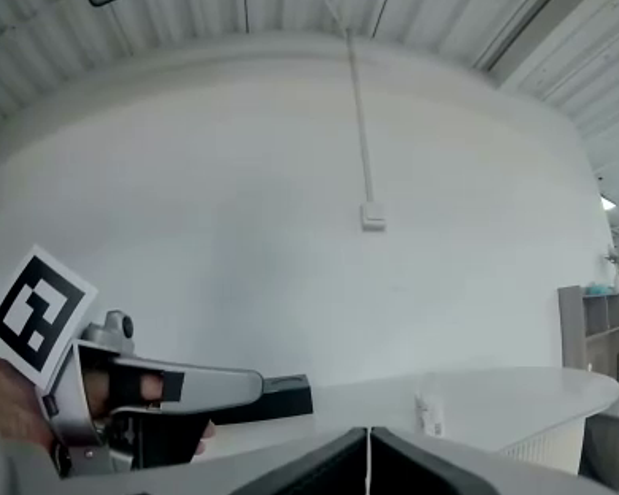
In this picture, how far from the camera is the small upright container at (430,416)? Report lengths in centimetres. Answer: 27.6
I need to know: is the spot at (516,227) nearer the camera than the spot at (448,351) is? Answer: No
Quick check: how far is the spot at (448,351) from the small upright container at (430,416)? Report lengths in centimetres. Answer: 53.8
